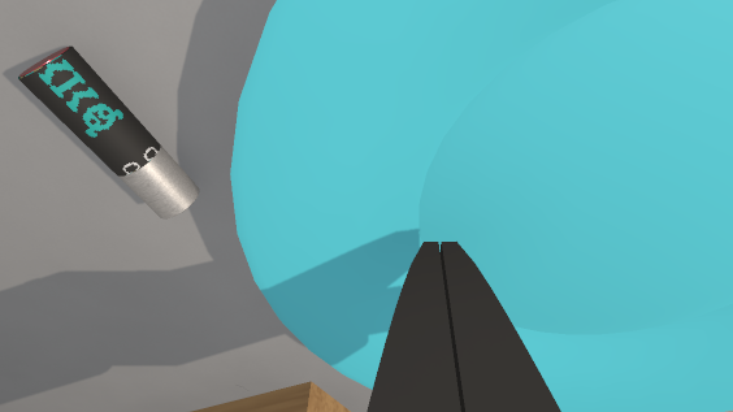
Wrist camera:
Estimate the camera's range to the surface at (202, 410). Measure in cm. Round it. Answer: 26
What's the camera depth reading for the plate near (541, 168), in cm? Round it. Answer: 13
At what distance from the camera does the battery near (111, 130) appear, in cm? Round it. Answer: 12
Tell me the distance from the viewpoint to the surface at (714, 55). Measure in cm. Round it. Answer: 10
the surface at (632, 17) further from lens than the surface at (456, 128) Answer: No.
